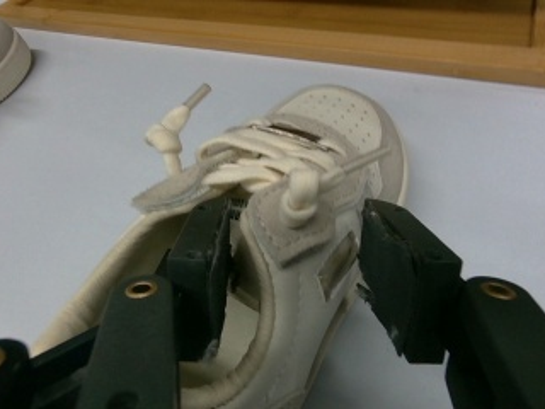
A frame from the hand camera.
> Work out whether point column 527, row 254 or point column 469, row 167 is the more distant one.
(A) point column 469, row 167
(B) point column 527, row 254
A
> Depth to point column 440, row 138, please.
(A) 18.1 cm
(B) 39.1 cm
A
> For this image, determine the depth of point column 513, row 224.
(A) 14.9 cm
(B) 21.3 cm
A
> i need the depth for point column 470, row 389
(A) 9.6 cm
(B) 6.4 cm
B
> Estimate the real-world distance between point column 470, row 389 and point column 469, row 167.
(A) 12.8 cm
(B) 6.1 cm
A
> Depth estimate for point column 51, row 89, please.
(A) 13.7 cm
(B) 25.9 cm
B
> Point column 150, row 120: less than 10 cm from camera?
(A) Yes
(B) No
B
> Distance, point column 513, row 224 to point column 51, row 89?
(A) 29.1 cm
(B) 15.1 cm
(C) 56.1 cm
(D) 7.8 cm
A
